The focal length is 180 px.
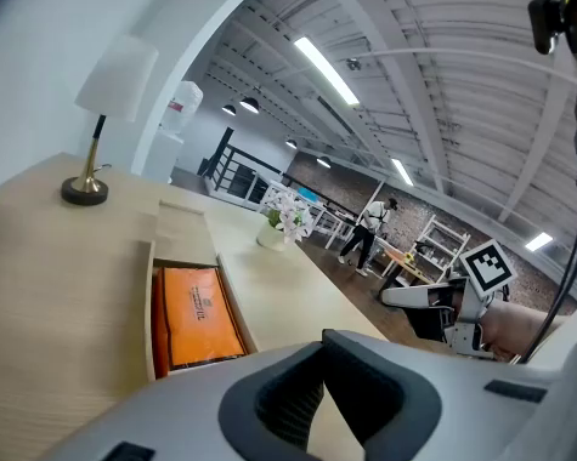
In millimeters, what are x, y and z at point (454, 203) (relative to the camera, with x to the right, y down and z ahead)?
(4162, -794, 3495)

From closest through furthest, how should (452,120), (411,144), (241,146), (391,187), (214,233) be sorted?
(214,233) < (452,120) < (411,144) < (391,187) < (241,146)

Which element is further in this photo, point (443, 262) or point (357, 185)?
point (357, 185)

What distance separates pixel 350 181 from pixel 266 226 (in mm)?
5044

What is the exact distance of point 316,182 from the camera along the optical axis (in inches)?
217.72

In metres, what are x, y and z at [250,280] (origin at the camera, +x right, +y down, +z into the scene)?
(-0.094, 0.121, 0.439)

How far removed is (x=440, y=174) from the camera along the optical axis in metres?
3.037

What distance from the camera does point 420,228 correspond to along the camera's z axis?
4.010 meters

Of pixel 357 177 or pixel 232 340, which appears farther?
pixel 357 177

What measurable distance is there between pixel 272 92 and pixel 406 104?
10.833 feet

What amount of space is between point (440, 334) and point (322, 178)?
5.611m

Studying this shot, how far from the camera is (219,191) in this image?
12.057 ft

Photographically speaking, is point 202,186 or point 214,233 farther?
point 202,186

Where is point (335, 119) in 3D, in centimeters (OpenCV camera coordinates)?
(108.2, -278.8, 410.8)

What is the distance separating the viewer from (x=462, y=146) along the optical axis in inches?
83.69

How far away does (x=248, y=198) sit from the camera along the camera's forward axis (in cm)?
367.0

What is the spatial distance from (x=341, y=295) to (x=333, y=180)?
517.1cm

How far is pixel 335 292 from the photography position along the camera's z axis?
1.929ft

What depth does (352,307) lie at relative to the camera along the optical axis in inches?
21.39

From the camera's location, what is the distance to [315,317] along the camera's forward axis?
42.0 cm

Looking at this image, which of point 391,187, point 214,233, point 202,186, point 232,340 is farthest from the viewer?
point 391,187

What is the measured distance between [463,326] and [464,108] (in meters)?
3.047

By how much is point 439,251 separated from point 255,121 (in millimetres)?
6346
